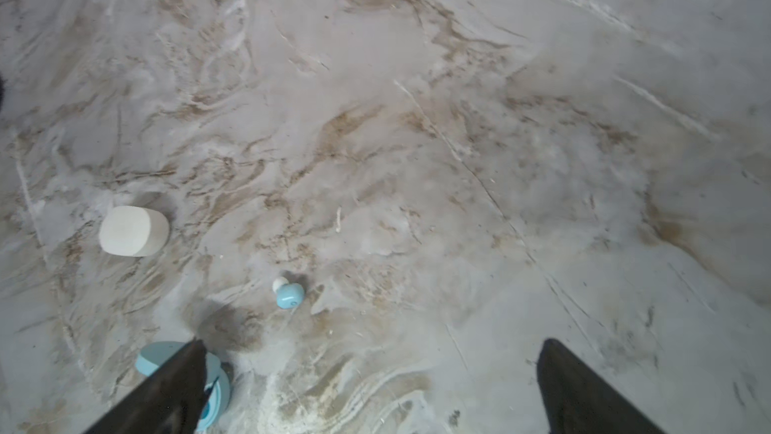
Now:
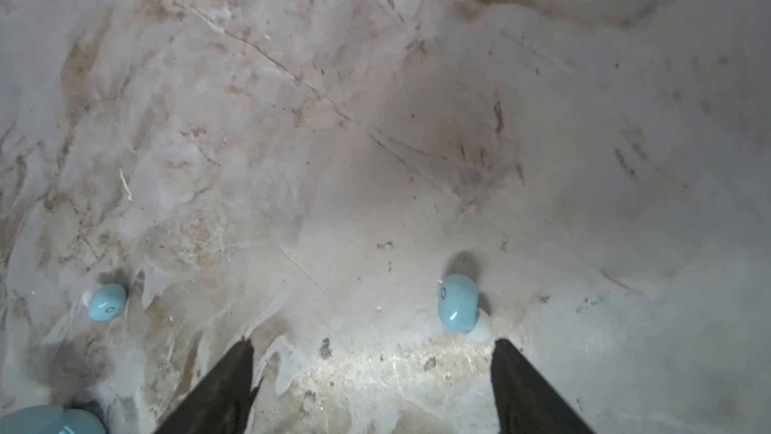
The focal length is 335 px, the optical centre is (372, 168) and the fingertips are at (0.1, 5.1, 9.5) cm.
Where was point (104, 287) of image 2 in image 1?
[291, 284]
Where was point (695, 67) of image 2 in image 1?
out of view
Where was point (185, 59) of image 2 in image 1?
[424, 163]
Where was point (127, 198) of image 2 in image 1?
[335, 229]
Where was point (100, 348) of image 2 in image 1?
[257, 325]
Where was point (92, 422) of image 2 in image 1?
[226, 381]
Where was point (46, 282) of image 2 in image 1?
[236, 254]
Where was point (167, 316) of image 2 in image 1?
[327, 329]
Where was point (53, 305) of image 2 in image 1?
[233, 273]
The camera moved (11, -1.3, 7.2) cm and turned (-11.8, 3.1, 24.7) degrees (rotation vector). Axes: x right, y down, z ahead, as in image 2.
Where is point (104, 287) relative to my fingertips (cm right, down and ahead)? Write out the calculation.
Same point in image 1: (291, 284)
Lens distortion: small
Corrected for the turn = (291, 284) rotated by (11.8, -3.1, -24.7) degrees = (317, 239)
Disparity in x = 317 − 104 = 213 px
Pixels from centre = 317 − 372 = -55 px
Depth = (focal length × move right − pixels from centre × move ahead) ÷ disparity = (335 × 11 − (-55) × 7.2) ÷ 213 = (3685 − (-396)) ÷ 213 = 4081 ÷ 213 = 19.2 cm
Right of the camera ≈ -15.4 cm
Down from the camera ≈ 6.4 cm
Offset = (right, down, depth) − fingertips = (-15.4, 6.4, 19.2) − (0.1, 5.1, 9.5) = (-15.5, 1.3, 9.7) cm
Is that point where the fingertips would close? no
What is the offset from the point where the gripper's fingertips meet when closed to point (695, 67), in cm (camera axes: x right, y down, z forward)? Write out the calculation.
Same point in image 1: out of view, so can't triangulate
Depth by eye ≈ 11.9 cm
Right of the camera ≈ 11.5 cm
Down from the camera ≈ -3.4 cm
Offset = (right, down, depth) − fingertips = (11.5, -3.4, 11.9) − (0.1, 5.1, 9.5) = (11.4, -8.5, 2.4) cm
Is that point where the fingertips would close? no
